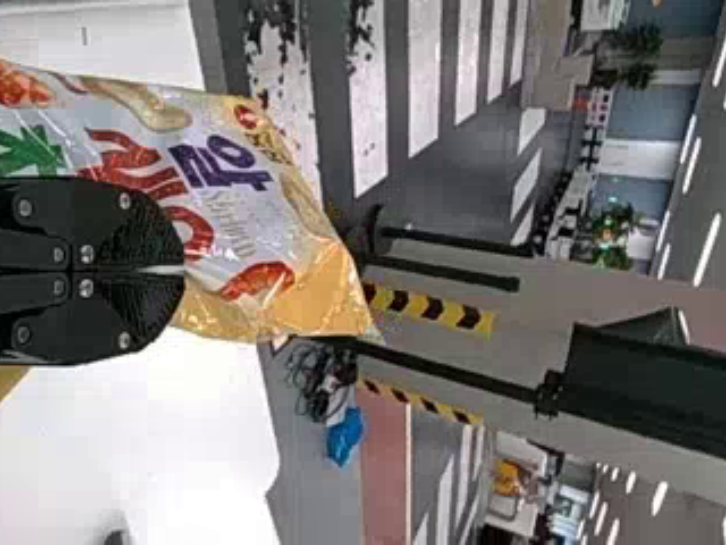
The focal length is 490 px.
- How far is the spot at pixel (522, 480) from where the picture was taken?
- 932.8 centimetres
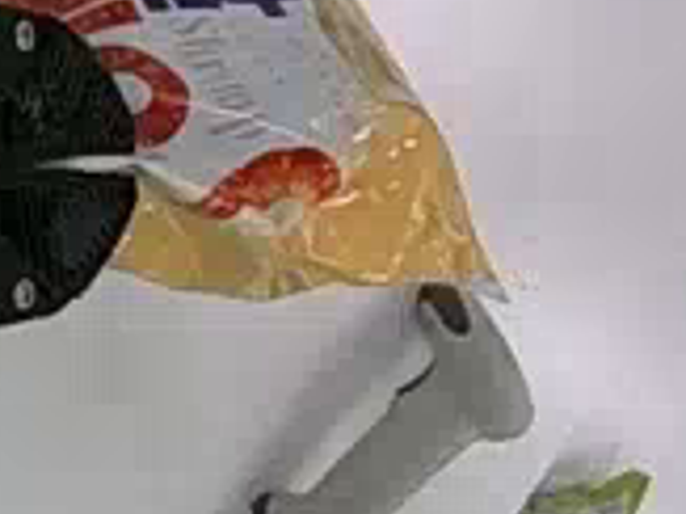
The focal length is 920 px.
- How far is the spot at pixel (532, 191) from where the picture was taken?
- 54.6 centimetres
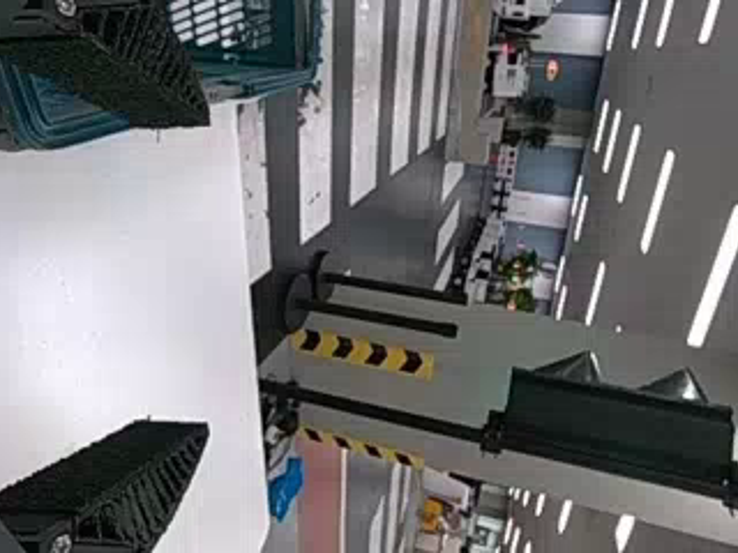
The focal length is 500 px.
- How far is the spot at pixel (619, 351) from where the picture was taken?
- 275.7 centimetres
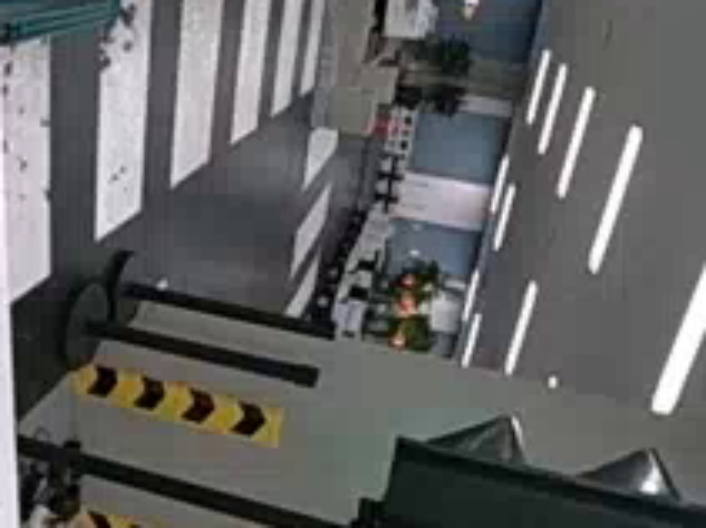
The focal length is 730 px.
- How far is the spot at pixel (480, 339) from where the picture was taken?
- 1161.8 centimetres
